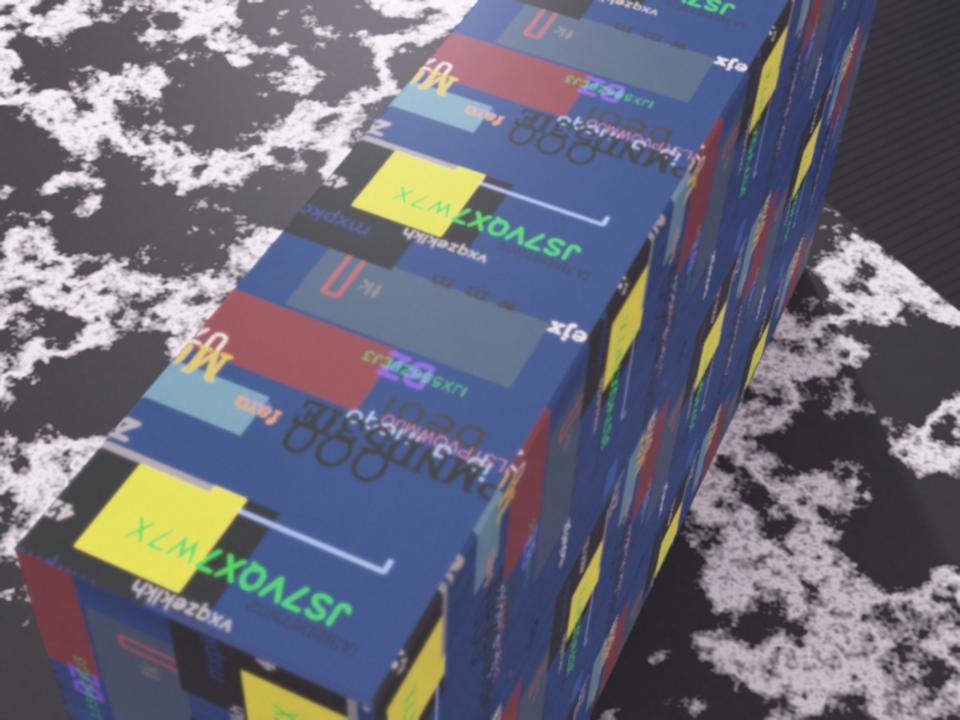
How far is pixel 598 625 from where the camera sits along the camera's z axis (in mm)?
354

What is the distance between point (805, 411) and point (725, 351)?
0.288 ft

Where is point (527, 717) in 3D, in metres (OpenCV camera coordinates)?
(0.009, 0.071, 0.305)

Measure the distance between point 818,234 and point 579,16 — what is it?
25.4cm

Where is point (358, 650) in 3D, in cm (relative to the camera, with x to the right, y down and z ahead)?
(-1.6, 3.8, 19.8)

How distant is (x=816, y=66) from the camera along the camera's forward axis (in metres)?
0.368

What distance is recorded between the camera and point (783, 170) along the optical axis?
14.89 inches

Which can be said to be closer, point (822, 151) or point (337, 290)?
point (337, 290)

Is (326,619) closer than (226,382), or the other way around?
(326,619)

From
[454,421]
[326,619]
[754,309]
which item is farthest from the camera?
[754,309]

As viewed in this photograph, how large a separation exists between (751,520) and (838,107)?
12.2cm

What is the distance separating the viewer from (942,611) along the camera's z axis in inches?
16.72

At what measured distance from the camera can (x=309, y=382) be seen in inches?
9.01

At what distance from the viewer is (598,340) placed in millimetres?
242

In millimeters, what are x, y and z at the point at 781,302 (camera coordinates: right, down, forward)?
(96, -18, 485)

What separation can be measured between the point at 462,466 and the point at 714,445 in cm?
24.0

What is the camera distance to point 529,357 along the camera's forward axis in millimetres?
234

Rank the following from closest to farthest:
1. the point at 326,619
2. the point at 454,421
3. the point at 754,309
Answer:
the point at 326,619 < the point at 454,421 < the point at 754,309

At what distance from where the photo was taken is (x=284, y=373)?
23.0 centimetres

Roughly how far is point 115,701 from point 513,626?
68mm

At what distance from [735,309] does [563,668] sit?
0.109 m

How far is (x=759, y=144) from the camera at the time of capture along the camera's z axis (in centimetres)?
32.7
